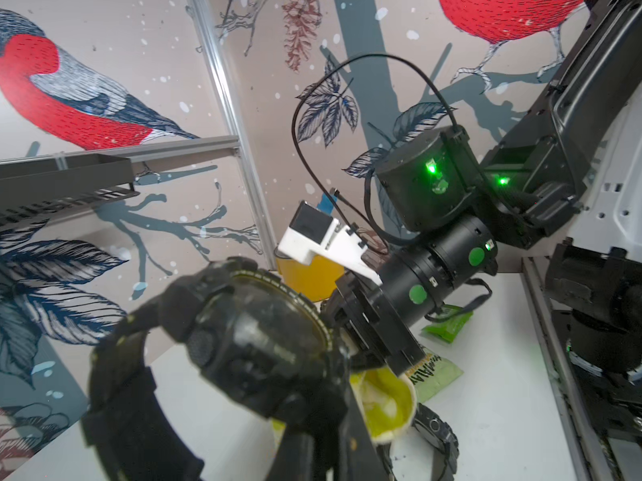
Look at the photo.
between the spot at pixel (522, 302) and the spot at pixel (147, 18) which is further from camera
Answer: the spot at pixel (147, 18)
Checking: how far is the spot at pixel (75, 67) from my camera right now (meters)?
Answer: ~0.545 metres
Say which is more distant from the camera: the spot at pixel (319, 130) or the spot at pixel (261, 137).
Answer: the spot at pixel (261, 137)
Which is closer: the spot at pixel (491, 46), the spot at pixel (250, 160)?
Answer: the spot at pixel (491, 46)
Taking depth into account, what's the distance between the spot at pixel (319, 130) and the spot at pixel (250, 160) (meters)?
Answer: ~0.283 metres
